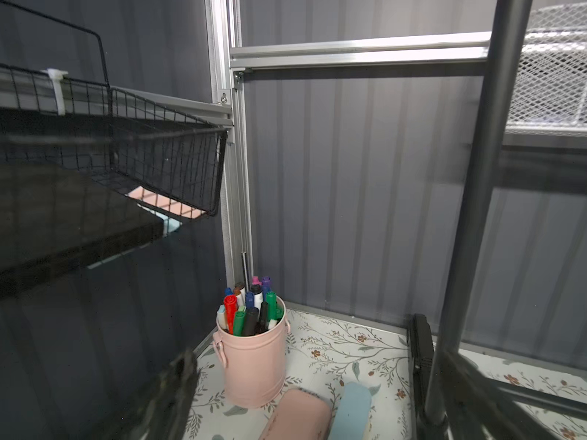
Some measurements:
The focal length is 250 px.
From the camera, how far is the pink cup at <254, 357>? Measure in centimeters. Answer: 31.6 cm, roughly.
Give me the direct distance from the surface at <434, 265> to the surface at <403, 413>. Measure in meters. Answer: Around 0.235 m.
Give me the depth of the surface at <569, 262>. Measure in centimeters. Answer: Close to 36.1 cm.
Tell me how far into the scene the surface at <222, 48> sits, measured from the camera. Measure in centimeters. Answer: Looks like 44.4 cm.
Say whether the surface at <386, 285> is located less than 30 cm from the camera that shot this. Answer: No
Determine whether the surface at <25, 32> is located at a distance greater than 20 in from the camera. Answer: No
